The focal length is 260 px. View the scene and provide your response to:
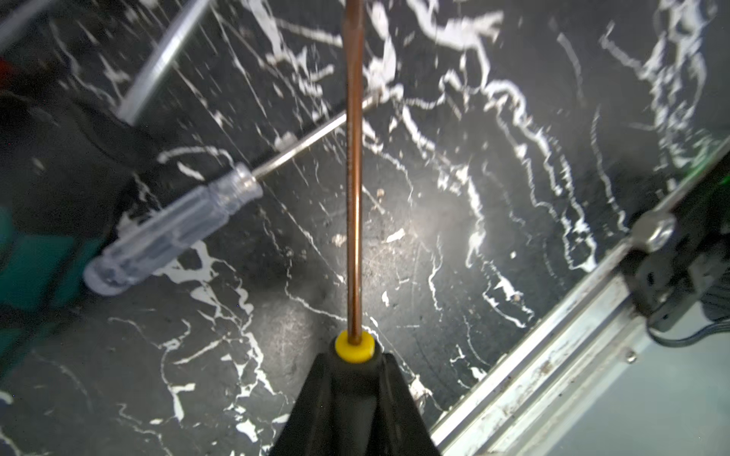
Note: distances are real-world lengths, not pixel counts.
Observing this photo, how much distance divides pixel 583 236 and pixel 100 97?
27.2 centimetres

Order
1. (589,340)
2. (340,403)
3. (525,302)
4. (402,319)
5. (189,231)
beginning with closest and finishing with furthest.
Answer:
1. (340,403)
2. (189,231)
3. (402,319)
4. (525,302)
5. (589,340)

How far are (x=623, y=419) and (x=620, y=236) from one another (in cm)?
14.2

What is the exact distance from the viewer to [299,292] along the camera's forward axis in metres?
0.13

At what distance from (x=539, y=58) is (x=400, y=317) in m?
0.16

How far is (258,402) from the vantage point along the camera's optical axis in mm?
137

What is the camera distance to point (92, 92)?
0.10 metres

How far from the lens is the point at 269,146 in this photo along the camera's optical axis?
0.391 ft

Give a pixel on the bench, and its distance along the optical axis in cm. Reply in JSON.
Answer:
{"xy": [493, 236], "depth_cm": 15.6}

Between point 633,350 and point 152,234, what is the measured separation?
0.33m

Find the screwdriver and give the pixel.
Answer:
[353, 197]

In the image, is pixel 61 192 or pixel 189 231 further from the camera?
pixel 189 231

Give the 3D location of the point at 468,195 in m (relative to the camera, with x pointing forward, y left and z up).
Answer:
(0.148, -0.065, 0.015)

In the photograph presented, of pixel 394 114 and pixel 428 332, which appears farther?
pixel 428 332

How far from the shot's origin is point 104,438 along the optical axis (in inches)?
4.80

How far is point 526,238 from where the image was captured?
0.532ft

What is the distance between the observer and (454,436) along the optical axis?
0.574ft

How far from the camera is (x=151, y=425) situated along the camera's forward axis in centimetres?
12.6

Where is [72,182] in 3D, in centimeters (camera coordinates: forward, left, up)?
(8.5, 9.5, 1.3)
